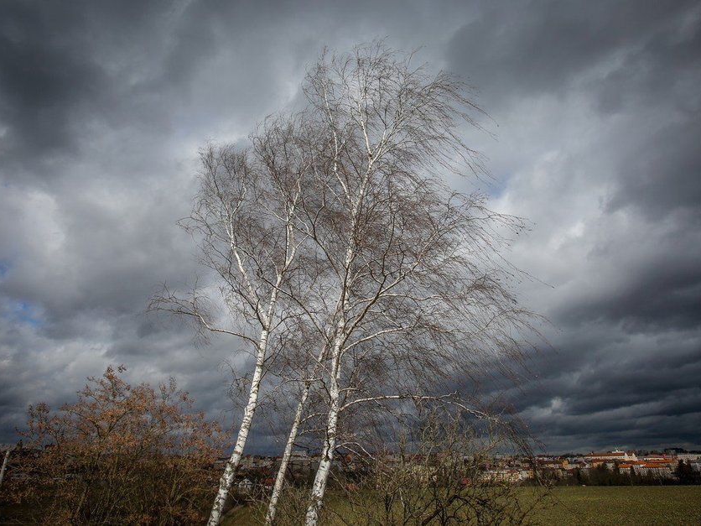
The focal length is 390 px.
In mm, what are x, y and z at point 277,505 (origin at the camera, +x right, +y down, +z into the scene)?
(-796, 2610, 4178)

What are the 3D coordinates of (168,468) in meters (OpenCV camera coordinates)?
(-4.25, 4.78, 8.95)

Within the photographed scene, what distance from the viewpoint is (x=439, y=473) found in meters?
3.85

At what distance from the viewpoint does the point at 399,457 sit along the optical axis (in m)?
4.03

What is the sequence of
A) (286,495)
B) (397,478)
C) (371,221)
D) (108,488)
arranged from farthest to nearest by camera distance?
1. (108,488)
2. (371,221)
3. (286,495)
4. (397,478)

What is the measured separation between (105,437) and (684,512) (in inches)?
1523

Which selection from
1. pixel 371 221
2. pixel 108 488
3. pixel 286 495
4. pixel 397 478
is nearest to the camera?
pixel 397 478

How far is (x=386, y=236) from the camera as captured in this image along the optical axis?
5.66 metres

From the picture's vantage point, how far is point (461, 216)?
4967 millimetres

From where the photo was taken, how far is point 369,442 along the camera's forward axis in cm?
537

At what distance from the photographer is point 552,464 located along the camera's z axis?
452cm

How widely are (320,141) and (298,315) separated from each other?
3.25 meters

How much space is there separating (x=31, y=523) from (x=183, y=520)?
353cm

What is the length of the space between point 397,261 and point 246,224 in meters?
4.43

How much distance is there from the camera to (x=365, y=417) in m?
6.40

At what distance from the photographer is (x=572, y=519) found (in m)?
26.5

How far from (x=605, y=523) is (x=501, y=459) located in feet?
94.4

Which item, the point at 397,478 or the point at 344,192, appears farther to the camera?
the point at 344,192

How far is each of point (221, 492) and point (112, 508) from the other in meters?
3.68

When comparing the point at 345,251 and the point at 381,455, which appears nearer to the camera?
the point at 381,455

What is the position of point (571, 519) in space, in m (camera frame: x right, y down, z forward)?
(14.82, 17.19, 26.60)

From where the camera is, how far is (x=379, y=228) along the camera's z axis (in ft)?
18.8
